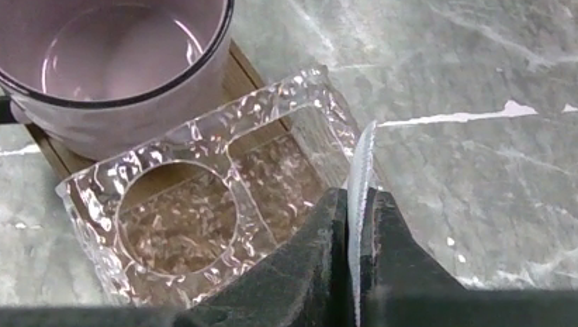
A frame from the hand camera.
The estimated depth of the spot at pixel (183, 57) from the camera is 295 mm.
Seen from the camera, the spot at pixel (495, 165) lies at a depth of 338 mm.
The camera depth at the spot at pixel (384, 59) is 347 mm.
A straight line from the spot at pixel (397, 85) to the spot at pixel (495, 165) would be 73 mm long.
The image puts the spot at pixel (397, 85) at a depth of 344 mm.
